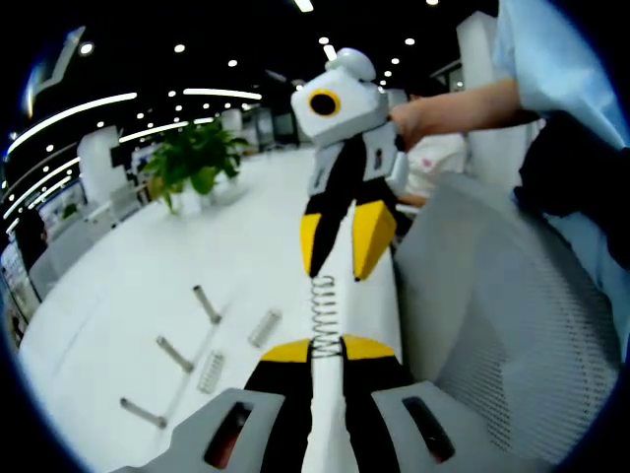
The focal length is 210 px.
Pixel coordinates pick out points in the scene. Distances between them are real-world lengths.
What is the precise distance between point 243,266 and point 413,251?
26.5cm

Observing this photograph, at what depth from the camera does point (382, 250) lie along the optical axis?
0.13 metres

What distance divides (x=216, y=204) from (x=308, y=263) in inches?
24.39

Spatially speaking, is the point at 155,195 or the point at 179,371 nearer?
the point at 179,371

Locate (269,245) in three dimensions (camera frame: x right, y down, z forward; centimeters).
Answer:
(-9.6, 0.8, 37.9)

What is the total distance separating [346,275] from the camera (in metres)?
0.29

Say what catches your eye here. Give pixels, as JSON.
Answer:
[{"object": "grey mesh chair", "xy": [492, 326]}]

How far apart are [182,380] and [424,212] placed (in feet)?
1.23

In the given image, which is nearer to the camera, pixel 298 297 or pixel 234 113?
pixel 298 297

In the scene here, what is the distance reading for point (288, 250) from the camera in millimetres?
357

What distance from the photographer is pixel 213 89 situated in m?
3.59

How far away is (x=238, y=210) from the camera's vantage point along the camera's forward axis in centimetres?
55.7

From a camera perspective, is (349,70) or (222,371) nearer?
(349,70)

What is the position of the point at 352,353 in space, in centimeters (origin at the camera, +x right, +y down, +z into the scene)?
(1.5, 5.2, 8.6)

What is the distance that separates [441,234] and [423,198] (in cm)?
69.8

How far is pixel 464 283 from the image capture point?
0.17 m

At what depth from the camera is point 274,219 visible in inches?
18.71

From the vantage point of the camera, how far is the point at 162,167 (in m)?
0.47
